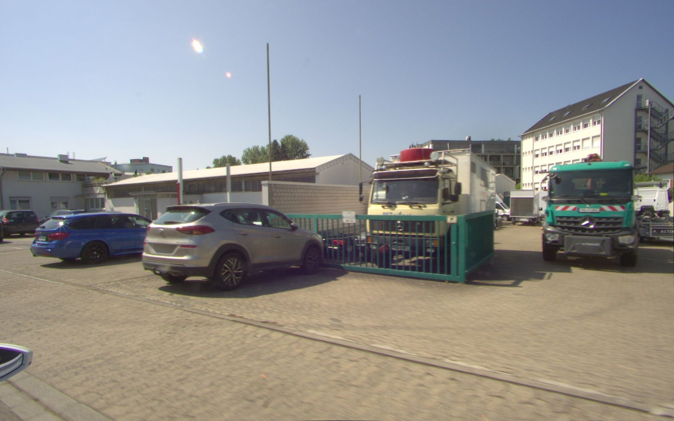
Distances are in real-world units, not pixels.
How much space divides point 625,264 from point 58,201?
4569 cm

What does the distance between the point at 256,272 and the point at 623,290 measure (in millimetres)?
7884

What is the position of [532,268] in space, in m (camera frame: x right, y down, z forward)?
(6.14, 1.56, 10.83)

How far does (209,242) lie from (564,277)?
8847 millimetres

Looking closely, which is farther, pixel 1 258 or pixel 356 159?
pixel 356 159

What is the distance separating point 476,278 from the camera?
8.81 metres

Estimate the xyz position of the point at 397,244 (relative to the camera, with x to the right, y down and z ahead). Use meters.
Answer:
(1.51, 0.65, 8.62)

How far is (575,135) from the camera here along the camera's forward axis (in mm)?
58426

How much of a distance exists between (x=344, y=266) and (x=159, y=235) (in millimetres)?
4743

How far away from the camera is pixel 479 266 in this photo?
30.4ft

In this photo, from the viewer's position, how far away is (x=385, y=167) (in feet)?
32.6

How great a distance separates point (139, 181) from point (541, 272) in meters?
32.3

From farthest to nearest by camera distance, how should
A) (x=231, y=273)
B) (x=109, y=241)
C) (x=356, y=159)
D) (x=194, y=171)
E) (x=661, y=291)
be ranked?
(x=194, y=171), (x=356, y=159), (x=109, y=241), (x=661, y=291), (x=231, y=273)

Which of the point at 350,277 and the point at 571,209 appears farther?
the point at 571,209

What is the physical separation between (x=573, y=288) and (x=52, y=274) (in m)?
12.0

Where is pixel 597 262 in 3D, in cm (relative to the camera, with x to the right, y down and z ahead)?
(891, 152, 1179)

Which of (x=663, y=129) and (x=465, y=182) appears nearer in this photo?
(x=465, y=182)

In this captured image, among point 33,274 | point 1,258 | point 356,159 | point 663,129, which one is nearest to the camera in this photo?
point 33,274

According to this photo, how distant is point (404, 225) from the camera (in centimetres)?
846

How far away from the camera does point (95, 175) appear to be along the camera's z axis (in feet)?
136

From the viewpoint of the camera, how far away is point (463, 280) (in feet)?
25.5

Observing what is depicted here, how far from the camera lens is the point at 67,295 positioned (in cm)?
624

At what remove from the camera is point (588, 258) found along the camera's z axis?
12.7m
